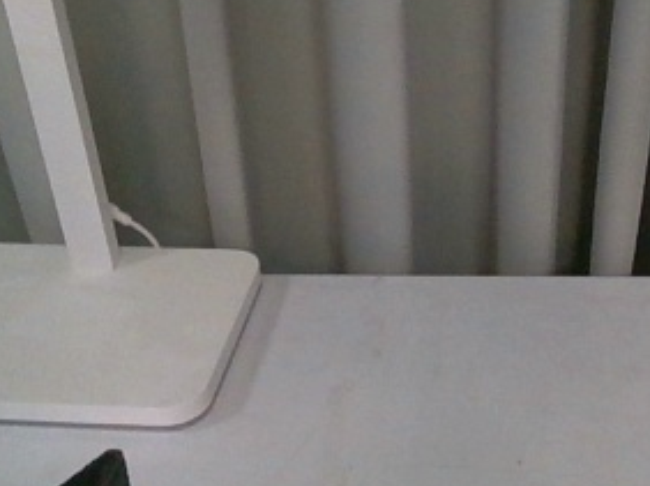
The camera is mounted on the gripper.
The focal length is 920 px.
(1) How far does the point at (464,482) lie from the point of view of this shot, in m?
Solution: around 0.412 m
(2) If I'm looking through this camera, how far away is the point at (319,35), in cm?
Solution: around 56.2 cm
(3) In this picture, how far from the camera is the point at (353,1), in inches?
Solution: around 21.0 in
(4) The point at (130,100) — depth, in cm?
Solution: around 60.2 cm
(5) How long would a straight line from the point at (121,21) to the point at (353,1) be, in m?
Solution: around 0.148 m
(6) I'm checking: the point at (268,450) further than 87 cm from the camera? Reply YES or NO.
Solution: NO
